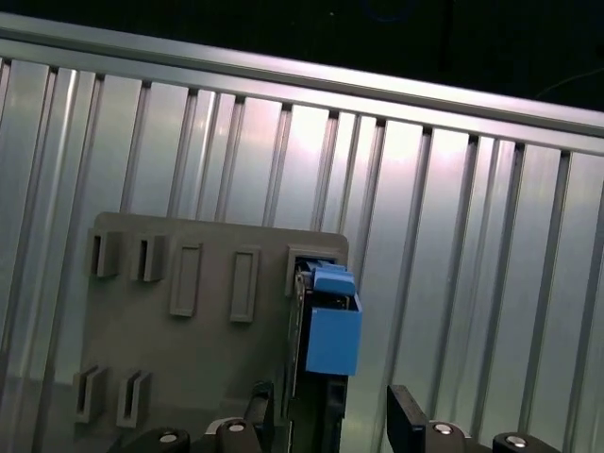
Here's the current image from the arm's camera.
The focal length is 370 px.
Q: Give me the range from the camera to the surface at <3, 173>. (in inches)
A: approx. 12.0 in
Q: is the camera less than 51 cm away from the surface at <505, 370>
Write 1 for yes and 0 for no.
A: 1
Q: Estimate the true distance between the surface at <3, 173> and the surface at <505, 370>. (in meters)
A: approx. 0.449 m
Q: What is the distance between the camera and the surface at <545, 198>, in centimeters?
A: approx. 31.2 cm
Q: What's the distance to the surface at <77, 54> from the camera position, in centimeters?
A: approx. 30.8 cm
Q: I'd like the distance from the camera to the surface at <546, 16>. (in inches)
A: approx. 45.1 in
